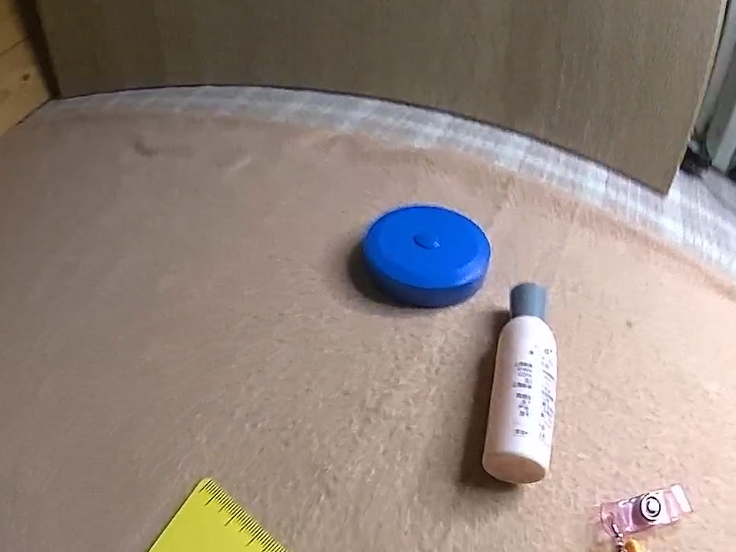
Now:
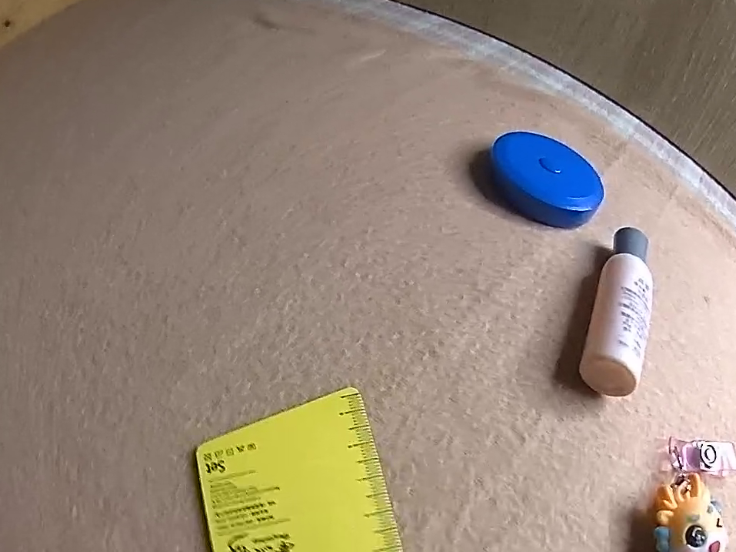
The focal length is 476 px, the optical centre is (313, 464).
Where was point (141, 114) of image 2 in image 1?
[42, 282]
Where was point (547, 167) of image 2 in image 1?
[423, 244]
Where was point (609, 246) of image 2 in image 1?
[506, 309]
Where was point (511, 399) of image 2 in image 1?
[415, 519]
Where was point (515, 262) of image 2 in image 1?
[404, 364]
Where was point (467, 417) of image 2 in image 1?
[372, 549]
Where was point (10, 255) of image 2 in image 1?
out of view
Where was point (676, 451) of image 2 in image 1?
[611, 517]
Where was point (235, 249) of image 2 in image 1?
[135, 422]
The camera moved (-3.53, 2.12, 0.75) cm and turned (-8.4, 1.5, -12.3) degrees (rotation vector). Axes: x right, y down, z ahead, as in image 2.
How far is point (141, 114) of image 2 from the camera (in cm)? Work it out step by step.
Same point in image 1: (42, 282)
Lens distortion: too large to triangulate
Depth by eye ≈ 17.9 cm
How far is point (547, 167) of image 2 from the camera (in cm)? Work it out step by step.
Same point in image 1: (423, 244)
Lens distortion: too large to triangulate
Depth by eye ≈ 14.5 cm
